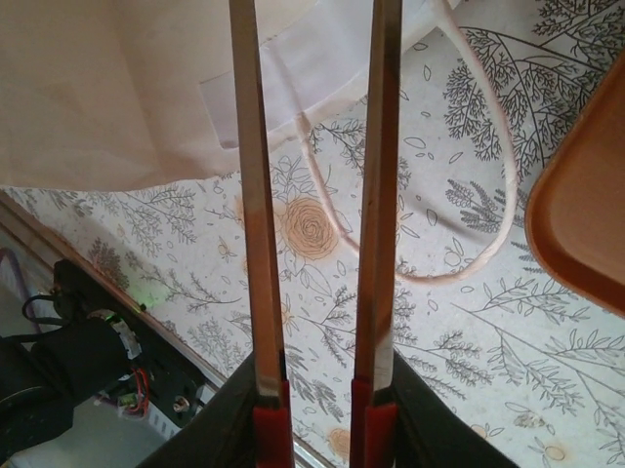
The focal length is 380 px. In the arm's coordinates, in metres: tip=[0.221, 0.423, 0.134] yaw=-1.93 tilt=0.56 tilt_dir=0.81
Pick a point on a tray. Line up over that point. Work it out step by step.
Tray: pixel (576, 207)
Spot straight below the gripper: (436, 244)
Error right in the picture ≈ 0.057 m
Error up in the picture ≈ 0.025 m
Picture right, in the arm's axes = (cos(yaw), sin(yaw)) = (cos(-1.93), sin(-1.93)) = (-0.352, -0.936)
Picture up, in the arm's axes = (-sin(yaw), cos(yaw)) = (0.936, -0.352)
Move = error right · picture right + error up · picture up = 0.057 · (-0.352, -0.936) + 0.025 · (0.936, -0.352) = (0.003, -0.062) m
Target = tip + move = (0.221, 0.423) + (0.003, -0.062) = (0.224, 0.361) m
Length of the move = √(0.003² + (-0.062)²) = 0.062 m
Already lined up (within 0.02 m)? 0.062 ≥ 0.02, so no
